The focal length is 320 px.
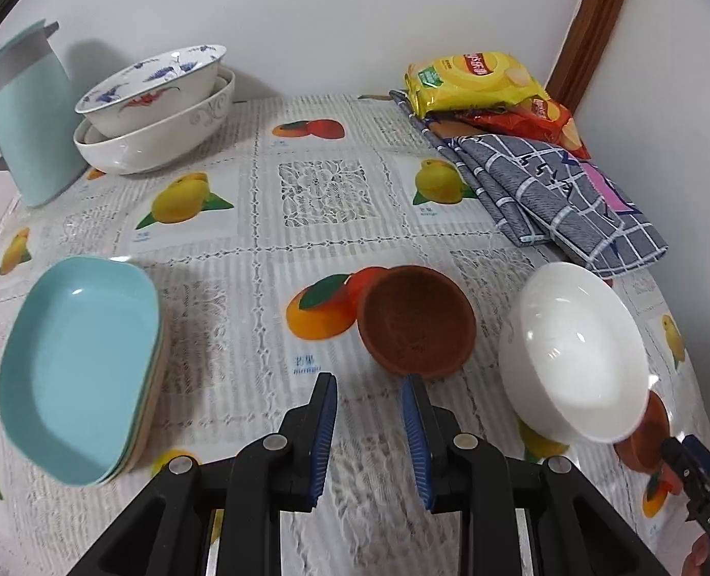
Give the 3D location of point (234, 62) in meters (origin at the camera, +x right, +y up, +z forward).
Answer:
(-0.170, 0.315, 0.330)

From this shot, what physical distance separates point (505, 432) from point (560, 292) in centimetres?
10.3

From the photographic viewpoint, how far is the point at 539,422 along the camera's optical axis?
0.462 feet

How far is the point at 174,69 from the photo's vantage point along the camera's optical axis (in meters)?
0.284

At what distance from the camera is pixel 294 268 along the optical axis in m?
0.220

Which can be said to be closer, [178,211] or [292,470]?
[292,470]

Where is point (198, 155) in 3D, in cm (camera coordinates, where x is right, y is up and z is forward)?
(-17.1, 14.6, 29.0)

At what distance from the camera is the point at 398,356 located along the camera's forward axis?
174mm

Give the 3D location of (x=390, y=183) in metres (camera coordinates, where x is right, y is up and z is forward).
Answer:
(0.033, 0.100, 0.287)

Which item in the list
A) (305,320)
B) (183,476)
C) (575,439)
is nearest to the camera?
(183,476)

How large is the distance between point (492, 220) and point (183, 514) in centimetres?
31.0

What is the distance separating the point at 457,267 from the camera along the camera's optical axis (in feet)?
0.778

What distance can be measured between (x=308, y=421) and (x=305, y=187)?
227 mm

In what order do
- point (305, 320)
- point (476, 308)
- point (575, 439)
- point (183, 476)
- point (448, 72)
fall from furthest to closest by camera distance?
point (448, 72)
point (476, 308)
point (305, 320)
point (575, 439)
point (183, 476)

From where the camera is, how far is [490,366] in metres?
0.196

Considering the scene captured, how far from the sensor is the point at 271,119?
343mm

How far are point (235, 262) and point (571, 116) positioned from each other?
1.570 ft

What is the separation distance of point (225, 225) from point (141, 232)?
0.078m

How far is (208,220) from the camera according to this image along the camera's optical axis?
9.22 inches

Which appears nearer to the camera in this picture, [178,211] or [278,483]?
[278,483]

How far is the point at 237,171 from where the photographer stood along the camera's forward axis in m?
0.270

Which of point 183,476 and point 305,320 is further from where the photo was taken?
point 305,320

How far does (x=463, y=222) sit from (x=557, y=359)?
146 mm
